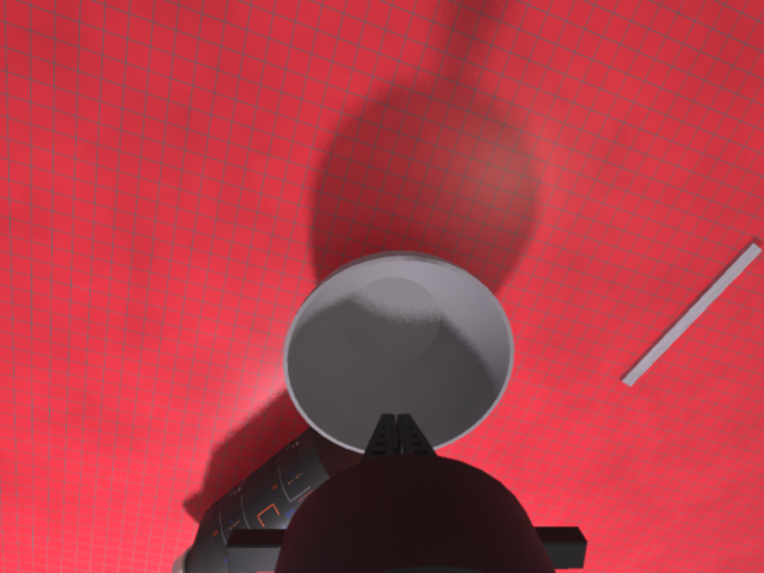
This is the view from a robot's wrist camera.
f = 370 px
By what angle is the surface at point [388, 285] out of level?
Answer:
roughly 0°
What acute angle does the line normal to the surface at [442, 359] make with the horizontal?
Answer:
roughly 42°
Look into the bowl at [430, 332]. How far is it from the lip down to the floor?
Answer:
roughly 6cm
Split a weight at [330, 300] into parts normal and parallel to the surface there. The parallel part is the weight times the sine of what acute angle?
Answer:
roughly 52°
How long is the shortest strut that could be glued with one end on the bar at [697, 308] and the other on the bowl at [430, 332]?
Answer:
roughly 13cm
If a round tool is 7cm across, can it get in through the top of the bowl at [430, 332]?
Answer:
yes
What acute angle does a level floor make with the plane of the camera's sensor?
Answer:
roughly 21°
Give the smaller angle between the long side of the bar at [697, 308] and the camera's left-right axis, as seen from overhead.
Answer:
roughly 58°
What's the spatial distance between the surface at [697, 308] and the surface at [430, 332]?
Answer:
roughly 19cm
